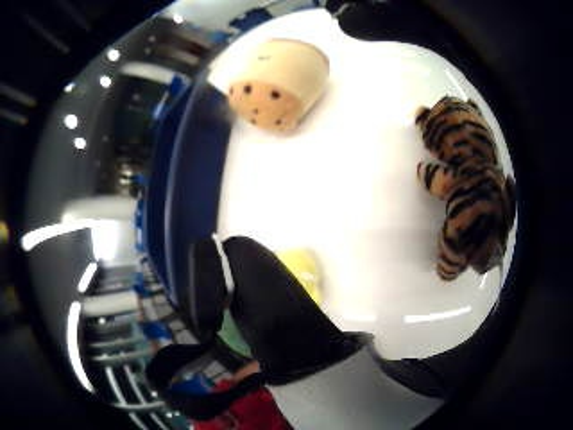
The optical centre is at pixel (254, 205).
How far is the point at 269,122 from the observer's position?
136mm

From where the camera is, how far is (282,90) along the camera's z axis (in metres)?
0.100

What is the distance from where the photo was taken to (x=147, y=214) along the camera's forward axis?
1.071 feet

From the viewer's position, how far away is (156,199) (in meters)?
0.340

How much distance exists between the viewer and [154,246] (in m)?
0.339

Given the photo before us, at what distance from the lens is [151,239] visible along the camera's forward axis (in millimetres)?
333
